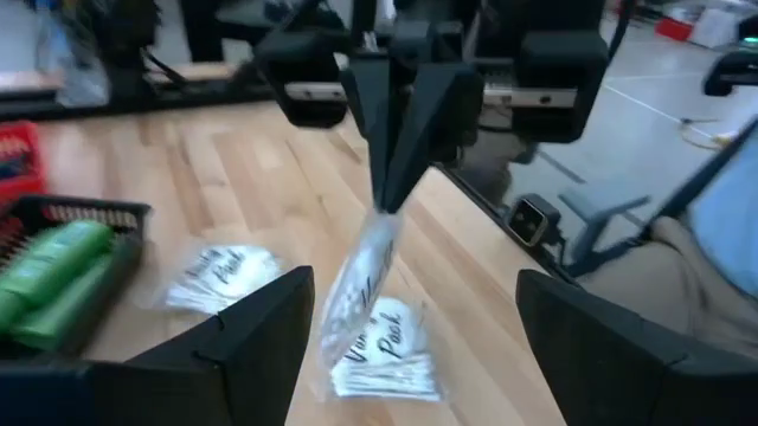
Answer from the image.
Quick check: fingertips to the white packet near [230, 270], along the approach axis, how far? A rough figure will do. 20 cm
Looking at this frame, how far are the fingertips from the green bottle near [43, 271]? A rough figure will do. 31 cm
Tell me how much farther the gripper must advance to line up with the black basket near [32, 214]. A rough figure will do. 21 cm
Is the white packet near [230, 270] on the left or right of the gripper as seen in the photo? left
is the black basket on the gripper's right side nope
